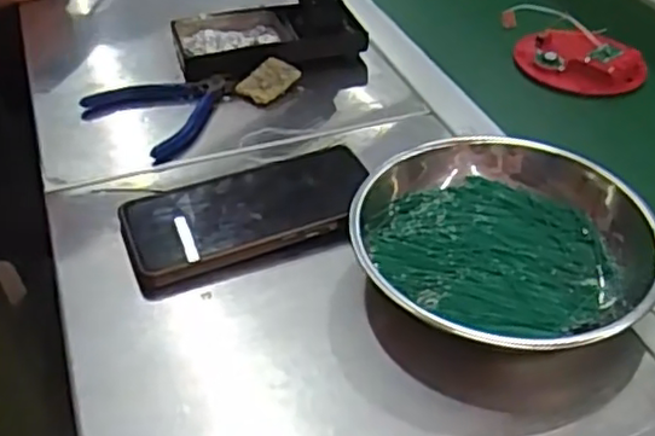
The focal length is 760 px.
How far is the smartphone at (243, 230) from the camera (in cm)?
49.9
